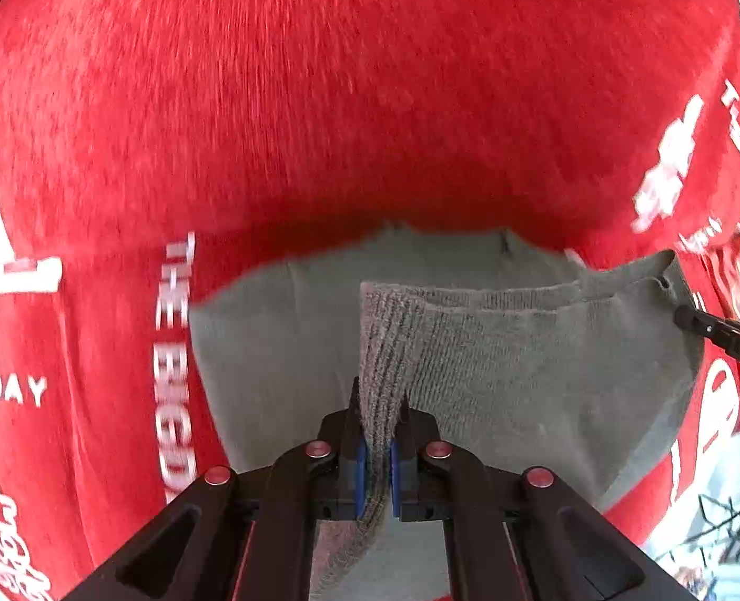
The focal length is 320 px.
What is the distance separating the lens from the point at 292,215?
0.920ft

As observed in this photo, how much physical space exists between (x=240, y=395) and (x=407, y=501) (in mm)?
182

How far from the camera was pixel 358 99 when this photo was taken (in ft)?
0.600

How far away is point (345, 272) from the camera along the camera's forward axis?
0.272 meters

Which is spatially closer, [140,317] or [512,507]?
[512,507]

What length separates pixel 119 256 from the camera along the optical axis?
25.3cm

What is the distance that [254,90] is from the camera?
162mm

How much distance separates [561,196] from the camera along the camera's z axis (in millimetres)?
297

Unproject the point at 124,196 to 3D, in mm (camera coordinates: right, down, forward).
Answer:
(-207, -86, 201)

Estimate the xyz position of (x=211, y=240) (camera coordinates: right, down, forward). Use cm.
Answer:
(-15.1, -5.6, 27.6)

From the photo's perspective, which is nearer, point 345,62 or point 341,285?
point 345,62

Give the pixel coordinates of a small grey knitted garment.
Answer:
(509, 363)

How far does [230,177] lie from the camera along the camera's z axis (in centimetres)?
21.8

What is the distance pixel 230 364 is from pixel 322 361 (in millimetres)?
71

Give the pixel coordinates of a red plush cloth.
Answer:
(324, 100)

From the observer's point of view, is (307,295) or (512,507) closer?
(512,507)

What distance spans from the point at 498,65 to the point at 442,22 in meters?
0.054

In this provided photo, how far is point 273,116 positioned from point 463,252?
0.216 meters

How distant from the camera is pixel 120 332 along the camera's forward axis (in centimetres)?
23.0
